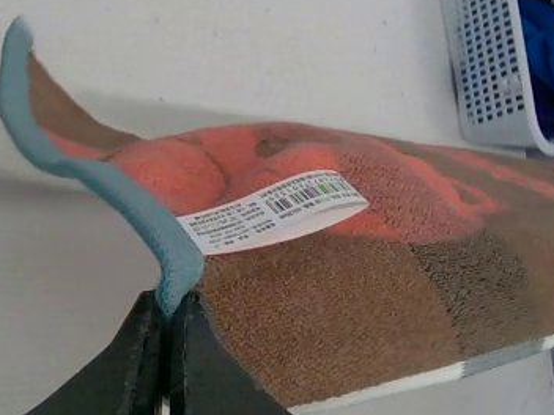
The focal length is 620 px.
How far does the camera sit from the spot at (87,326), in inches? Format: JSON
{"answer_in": 16.2}
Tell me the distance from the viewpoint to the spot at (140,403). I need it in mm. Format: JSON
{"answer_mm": 82}
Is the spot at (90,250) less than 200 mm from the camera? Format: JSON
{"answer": false}
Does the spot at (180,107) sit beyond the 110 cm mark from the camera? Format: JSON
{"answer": false}
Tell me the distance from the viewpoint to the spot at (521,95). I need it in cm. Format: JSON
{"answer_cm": 67.3}
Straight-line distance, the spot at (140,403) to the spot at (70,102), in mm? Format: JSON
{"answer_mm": 376}
